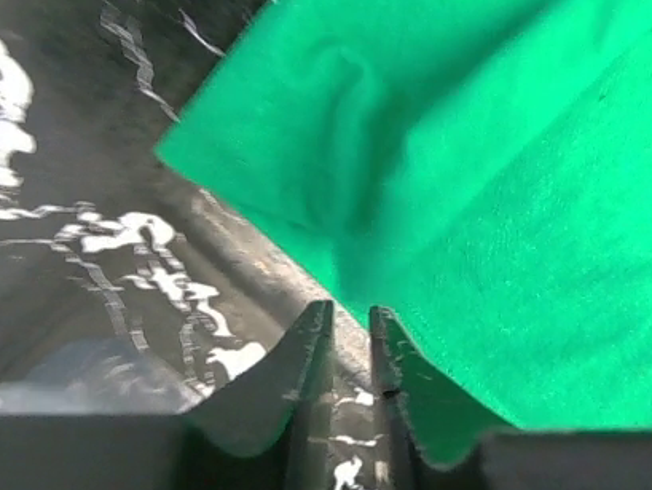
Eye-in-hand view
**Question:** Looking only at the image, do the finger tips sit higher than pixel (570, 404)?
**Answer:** Yep.

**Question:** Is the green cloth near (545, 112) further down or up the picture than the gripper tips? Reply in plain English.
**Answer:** In the picture, the green cloth near (545, 112) appears further up.

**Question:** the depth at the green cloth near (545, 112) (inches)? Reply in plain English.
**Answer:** The green cloth near (545, 112) is at a depth of 9.0 in.

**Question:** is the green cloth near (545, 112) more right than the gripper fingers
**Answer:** yep

